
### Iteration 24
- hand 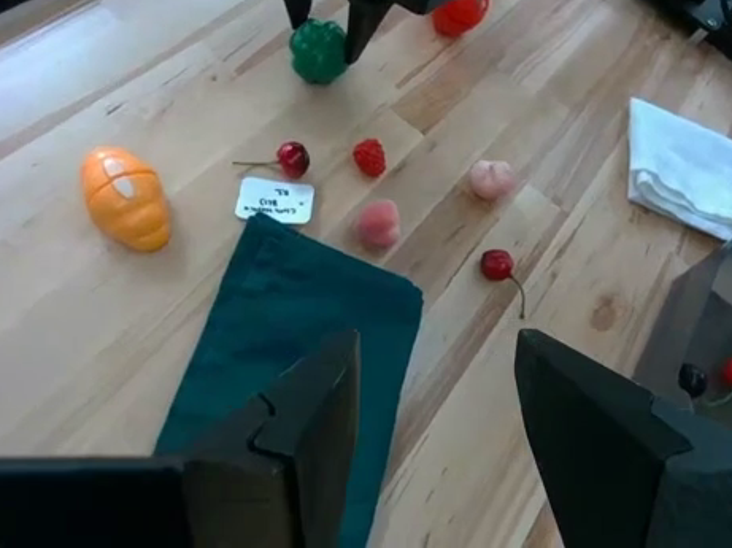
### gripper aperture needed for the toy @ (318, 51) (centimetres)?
3.9 centimetres, roughly.


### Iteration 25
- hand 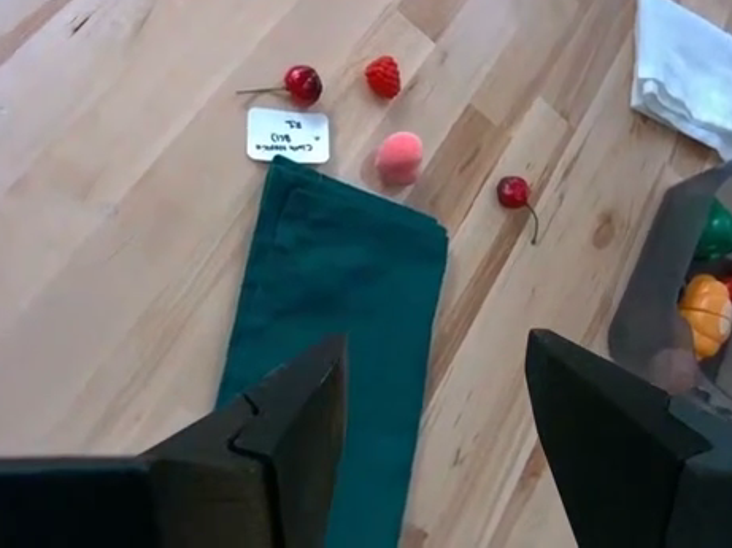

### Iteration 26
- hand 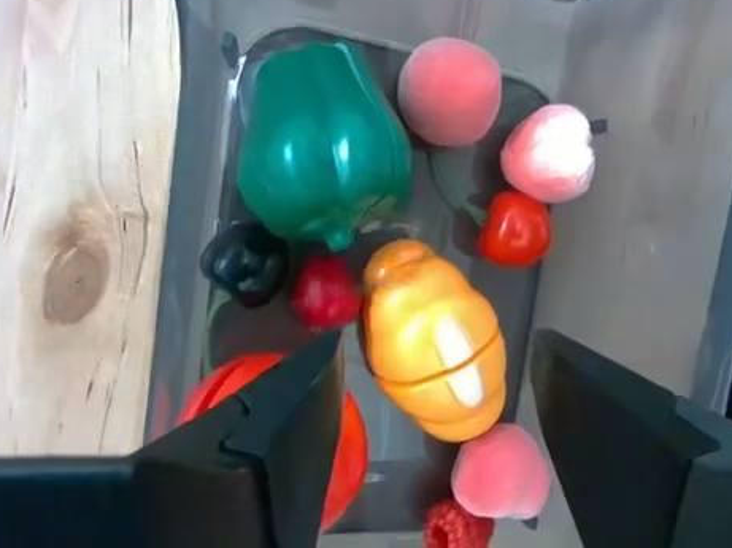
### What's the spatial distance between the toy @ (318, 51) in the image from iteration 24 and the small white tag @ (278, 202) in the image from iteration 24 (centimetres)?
11.9 centimetres

